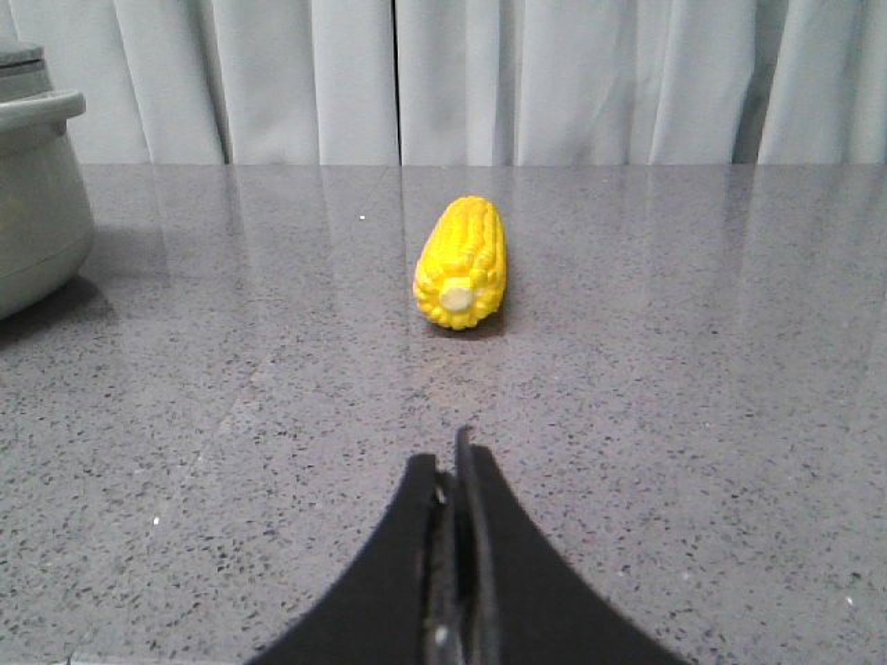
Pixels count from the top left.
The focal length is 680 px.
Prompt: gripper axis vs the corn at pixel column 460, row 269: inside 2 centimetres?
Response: no

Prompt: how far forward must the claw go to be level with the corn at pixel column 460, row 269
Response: Roughly 243 millimetres ahead of the tips.

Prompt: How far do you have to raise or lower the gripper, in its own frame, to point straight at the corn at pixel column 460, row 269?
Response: The gripper should go 30 millimetres down.

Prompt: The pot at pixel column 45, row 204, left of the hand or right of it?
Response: Left, no doubt.

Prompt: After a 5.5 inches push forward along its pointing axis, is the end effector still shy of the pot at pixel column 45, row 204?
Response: yes

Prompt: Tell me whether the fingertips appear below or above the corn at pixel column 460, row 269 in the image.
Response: In the image, the fingertips are below the corn at pixel column 460, row 269.

